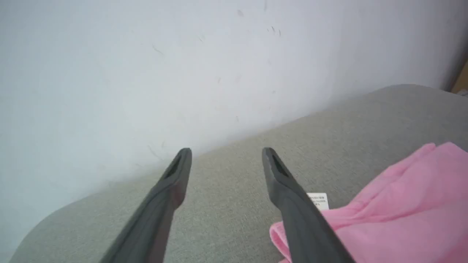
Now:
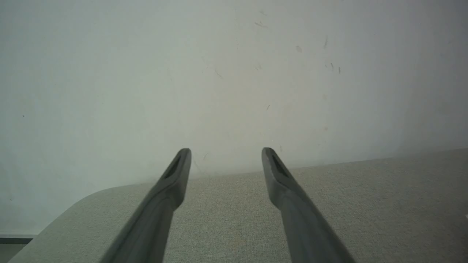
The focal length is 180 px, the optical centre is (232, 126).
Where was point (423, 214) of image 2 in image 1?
[363, 155]
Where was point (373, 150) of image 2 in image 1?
[311, 102]
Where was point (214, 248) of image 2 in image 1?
[213, 236]
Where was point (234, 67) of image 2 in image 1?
[176, 41]
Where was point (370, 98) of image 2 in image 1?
[307, 57]
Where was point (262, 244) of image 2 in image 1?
[254, 217]
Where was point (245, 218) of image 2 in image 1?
[230, 198]
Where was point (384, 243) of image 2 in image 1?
[343, 185]
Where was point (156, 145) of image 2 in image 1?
[101, 147]
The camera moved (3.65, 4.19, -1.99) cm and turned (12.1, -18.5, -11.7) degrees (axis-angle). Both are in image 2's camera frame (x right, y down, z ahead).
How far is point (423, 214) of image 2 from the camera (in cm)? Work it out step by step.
In image 1: (363, 155)
Lens distortion: too large to triangulate
Estimated depth: about 21.9 cm
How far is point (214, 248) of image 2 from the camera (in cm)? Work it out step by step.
In image 1: (213, 236)
Lens distortion: small
Without the rotation = (213, 236) rotated by (-12.1, 18.5, 11.7) degrees = (243, 295)
Parallax in y = 295 - 248 = 47 px
Pixels from centre = 295 - 126 = 169 px
Depth = (focal length * move down - pixels from centre * move ahead) / parallax = (180 * 4.19 - 169 * (-1.99)) / 47 = (754.2 - (-336.31)) / 47 = 1090.51 / 47 = 23.2 cm
